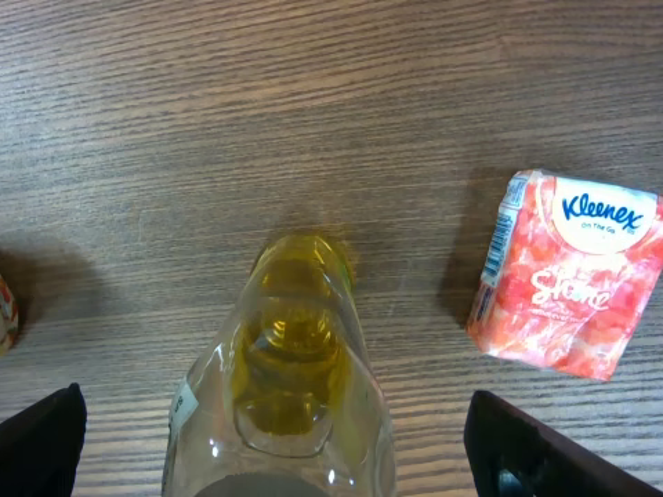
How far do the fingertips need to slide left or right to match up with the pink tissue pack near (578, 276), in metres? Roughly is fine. 0.11 m to the right
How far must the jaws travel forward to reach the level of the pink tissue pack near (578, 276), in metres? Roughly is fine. 0.07 m
